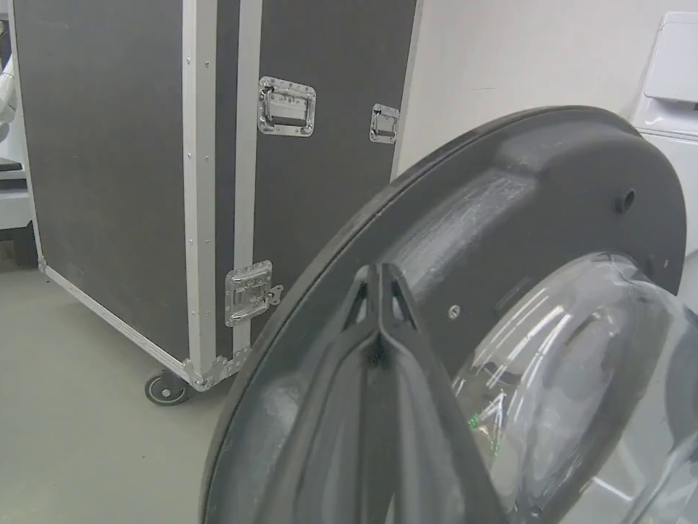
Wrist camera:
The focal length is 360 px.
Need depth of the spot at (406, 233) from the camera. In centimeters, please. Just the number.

14.7

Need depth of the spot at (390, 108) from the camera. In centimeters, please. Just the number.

104.0

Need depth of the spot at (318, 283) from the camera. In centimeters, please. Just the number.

13.8

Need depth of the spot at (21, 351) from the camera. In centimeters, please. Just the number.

112.8

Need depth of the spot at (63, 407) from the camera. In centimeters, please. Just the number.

93.0

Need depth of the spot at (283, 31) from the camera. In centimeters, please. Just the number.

68.7

